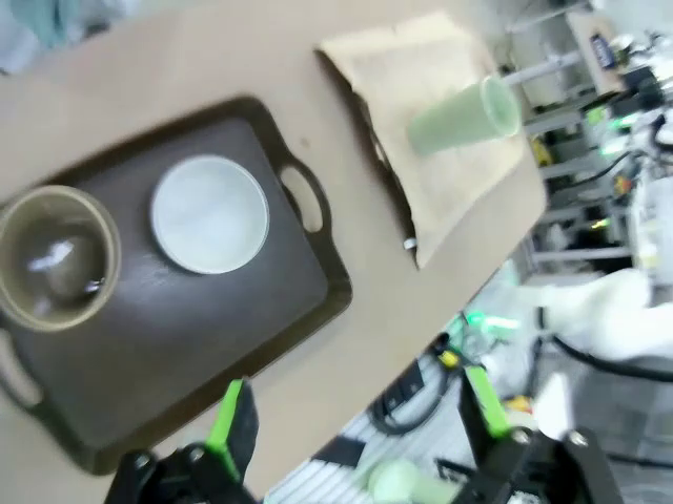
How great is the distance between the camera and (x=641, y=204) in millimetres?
1752

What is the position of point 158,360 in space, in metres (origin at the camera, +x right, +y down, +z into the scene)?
(-0.188, 0.108, 0.362)

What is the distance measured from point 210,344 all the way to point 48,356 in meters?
0.181

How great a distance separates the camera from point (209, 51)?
0.406 m

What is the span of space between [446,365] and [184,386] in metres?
0.614

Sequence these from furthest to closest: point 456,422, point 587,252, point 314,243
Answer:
1. point 587,252
2. point 456,422
3. point 314,243

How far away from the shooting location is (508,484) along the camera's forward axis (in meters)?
0.070

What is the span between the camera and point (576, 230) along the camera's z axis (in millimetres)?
2587

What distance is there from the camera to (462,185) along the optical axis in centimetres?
62.5

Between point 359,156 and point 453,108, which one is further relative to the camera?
point 359,156

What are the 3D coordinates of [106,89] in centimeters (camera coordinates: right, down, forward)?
(-25.4, -18.7, 33.9)

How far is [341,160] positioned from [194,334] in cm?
29.4

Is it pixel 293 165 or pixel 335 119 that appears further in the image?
pixel 335 119

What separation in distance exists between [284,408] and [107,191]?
324 millimetres

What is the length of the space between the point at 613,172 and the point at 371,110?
1938mm

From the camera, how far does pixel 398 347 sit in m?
0.550

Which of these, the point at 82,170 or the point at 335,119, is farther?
the point at 335,119

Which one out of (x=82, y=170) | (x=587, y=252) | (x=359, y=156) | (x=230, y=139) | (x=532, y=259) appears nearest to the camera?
(x=82, y=170)

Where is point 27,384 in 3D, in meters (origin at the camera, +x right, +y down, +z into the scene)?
(-0.309, 0.127, 0.276)

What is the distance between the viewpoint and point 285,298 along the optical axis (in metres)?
0.450

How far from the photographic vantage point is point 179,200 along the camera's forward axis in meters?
0.352

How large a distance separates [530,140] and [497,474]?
2.470m

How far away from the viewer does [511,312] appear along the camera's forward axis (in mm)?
829
